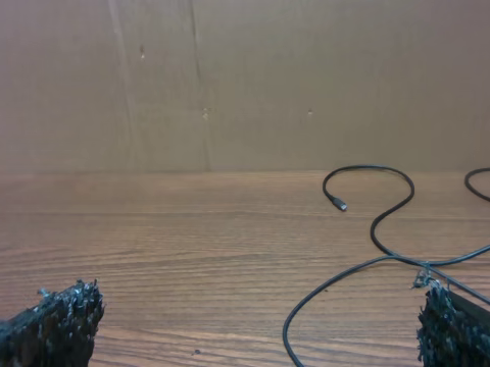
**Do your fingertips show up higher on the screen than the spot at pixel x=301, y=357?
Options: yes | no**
yes

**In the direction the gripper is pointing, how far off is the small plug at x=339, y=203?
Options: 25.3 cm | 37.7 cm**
37.7 cm

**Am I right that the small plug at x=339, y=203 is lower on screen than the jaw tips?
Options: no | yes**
no

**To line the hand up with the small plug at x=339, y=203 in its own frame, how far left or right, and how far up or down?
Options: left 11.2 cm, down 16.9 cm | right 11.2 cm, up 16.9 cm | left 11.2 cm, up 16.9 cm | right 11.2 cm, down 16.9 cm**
right 11.2 cm, down 16.9 cm

